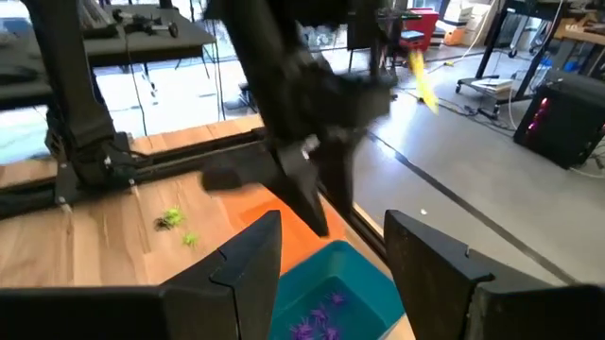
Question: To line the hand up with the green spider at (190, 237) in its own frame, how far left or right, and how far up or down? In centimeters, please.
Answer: left 20 cm and down 22 cm

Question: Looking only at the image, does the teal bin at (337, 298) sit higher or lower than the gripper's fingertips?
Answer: lower

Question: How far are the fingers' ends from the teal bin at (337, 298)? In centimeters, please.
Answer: 35 cm

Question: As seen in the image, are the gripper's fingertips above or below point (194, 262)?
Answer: above

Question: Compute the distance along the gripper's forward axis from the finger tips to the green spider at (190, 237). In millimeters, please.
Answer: 326 mm

